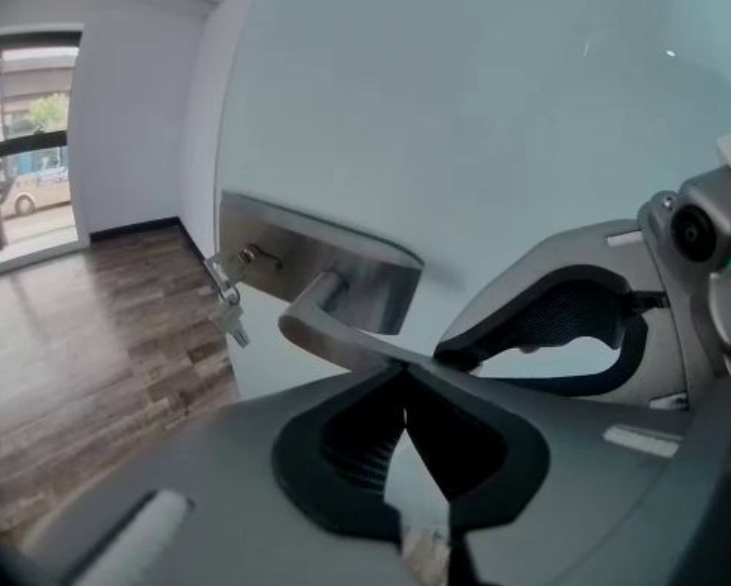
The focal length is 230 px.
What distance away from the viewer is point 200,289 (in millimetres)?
1480

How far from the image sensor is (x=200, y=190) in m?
1.35

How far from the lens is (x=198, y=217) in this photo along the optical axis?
4.985ft

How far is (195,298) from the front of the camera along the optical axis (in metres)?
1.41

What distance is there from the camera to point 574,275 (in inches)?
2.22

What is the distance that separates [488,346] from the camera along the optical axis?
3.29 inches

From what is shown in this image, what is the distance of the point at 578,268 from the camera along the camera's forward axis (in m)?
0.05

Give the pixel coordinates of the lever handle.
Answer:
(336, 328)
